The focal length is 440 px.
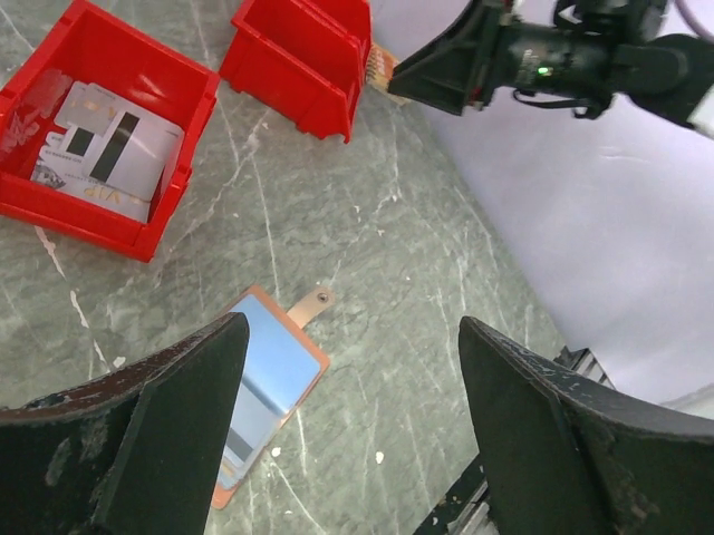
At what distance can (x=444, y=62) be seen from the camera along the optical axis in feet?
1.308

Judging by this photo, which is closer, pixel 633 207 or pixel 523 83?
pixel 523 83

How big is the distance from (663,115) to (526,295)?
0.384 m

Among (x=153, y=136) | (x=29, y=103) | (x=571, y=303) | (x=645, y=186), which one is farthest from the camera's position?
(x=571, y=303)

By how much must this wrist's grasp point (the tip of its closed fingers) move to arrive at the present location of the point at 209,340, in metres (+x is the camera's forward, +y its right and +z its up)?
(-0.035, -0.040, 0.000)

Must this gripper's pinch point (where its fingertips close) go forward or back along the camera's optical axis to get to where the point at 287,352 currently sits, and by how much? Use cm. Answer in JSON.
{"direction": "forward", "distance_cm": 24.1}

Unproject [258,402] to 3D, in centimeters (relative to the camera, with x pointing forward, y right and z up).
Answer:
(35.2, -7.9, -10.7)

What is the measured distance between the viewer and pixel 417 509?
0.412m

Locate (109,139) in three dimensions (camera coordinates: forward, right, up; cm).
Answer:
(38.2, -21.7, 11.5)

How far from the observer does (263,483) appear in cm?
34.3

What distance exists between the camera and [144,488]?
0.079 metres

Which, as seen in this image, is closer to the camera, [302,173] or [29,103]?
[29,103]

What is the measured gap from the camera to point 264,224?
453 millimetres

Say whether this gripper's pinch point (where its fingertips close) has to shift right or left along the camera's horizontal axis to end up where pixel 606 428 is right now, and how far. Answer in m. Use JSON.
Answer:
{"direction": "right", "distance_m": 0.034}

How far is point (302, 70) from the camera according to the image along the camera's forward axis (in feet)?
1.565

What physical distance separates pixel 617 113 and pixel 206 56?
0.542 metres

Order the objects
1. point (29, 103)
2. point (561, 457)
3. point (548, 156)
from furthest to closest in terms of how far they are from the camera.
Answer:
point (548, 156)
point (29, 103)
point (561, 457)

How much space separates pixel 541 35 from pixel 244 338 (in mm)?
362

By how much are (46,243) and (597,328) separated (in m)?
0.746

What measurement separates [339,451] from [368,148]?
0.403 m

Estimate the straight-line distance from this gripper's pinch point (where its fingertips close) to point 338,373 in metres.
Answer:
0.289

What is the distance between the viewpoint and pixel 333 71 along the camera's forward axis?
59.0cm

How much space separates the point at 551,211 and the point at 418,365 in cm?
37.0

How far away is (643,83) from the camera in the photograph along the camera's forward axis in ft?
1.113

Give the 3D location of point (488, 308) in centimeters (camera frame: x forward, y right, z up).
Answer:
(61.6, 18.7, -5.3)

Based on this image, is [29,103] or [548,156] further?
[548,156]

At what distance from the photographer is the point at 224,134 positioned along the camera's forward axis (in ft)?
1.556
